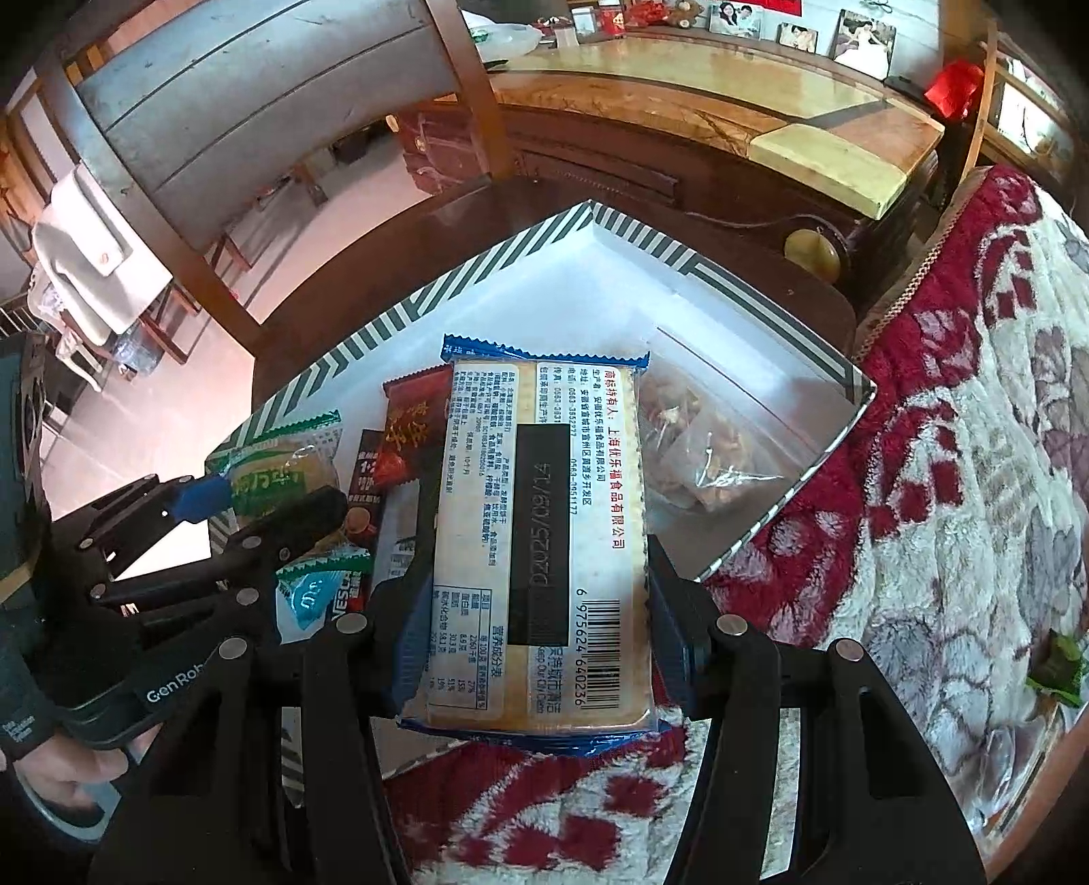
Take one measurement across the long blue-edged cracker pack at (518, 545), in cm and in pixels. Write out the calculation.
Real span: about 5.3 cm
Edge pixels: (437, 537), (646, 559)
Span in pixels = sqrt((646 - 437)^2 + (559 - 537)^2) = 210 px
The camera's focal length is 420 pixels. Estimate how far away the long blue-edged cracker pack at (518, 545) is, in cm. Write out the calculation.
Depth = focal length * real span / span in pixels = 420 * 5.3 / 210 = 10.6 cm
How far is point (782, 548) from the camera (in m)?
0.177
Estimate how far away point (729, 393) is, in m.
0.165
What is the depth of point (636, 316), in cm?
23.6
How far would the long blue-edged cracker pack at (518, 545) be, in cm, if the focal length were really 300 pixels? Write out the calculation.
Depth = focal length * real span / span in pixels = 300 * 5.3 / 210 = 7.6 cm
